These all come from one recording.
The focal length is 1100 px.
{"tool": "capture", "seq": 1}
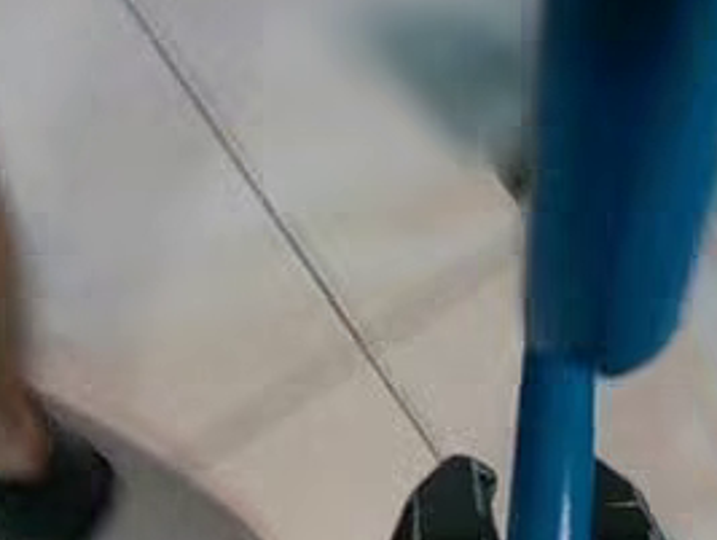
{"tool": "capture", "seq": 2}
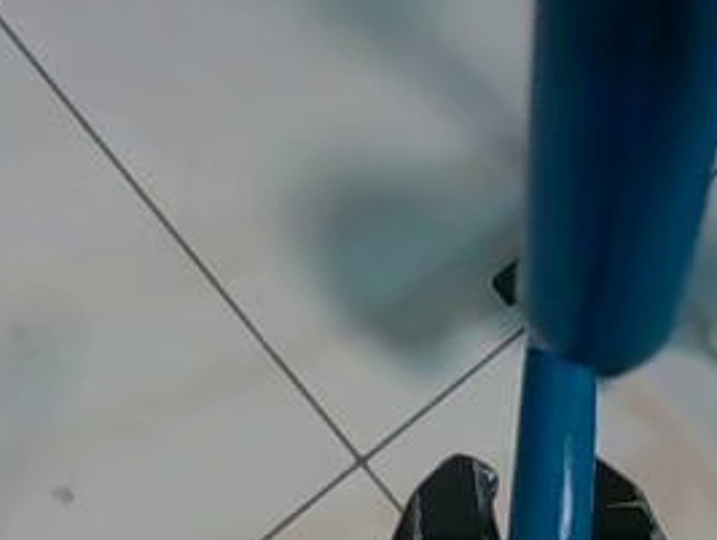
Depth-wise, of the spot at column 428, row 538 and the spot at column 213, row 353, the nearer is the spot at column 428, row 538.
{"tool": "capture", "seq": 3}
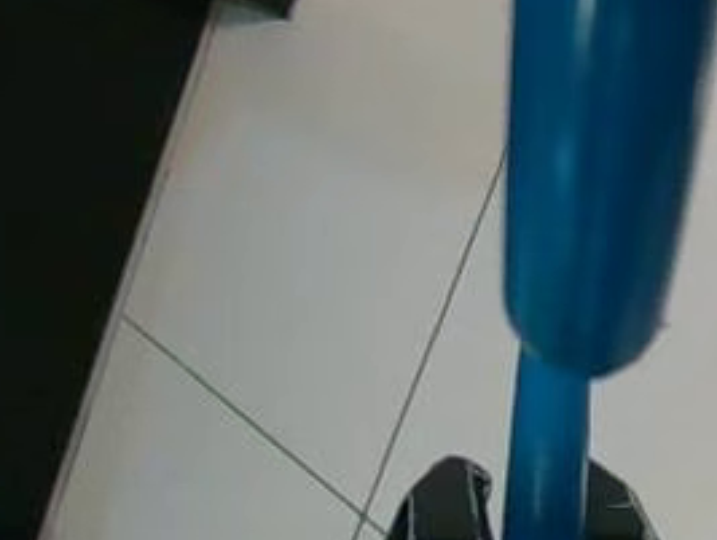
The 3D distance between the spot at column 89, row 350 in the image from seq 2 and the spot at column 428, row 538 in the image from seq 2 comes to 689 mm.
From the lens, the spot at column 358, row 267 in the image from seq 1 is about 751 mm away.
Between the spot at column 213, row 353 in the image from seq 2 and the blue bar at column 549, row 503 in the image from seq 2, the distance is 694 mm.
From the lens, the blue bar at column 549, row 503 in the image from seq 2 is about 77 mm away.
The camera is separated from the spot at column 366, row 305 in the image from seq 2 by 796 mm.
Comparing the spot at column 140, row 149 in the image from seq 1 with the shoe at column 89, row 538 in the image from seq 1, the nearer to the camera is the shoe at column 89, row 538 in the image from seq 1.
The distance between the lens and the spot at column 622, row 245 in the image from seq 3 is 66 mm.
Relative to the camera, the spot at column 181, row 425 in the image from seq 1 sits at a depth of 688 mm.
